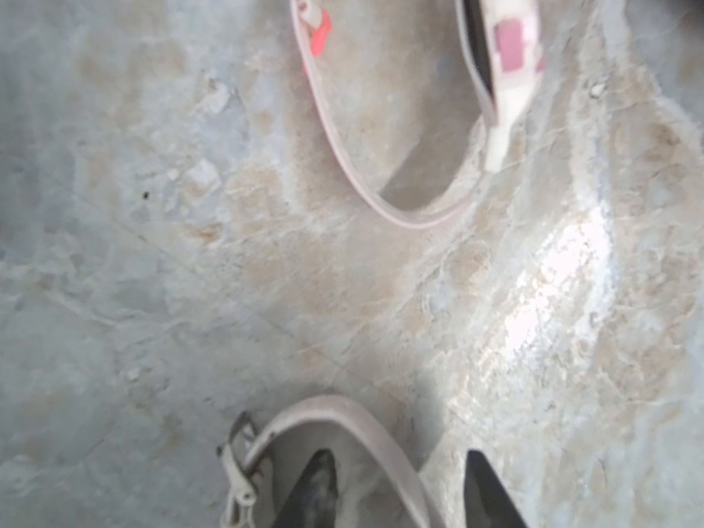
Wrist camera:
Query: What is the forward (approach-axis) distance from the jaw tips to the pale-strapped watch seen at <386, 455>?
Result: 0.5 centimeters
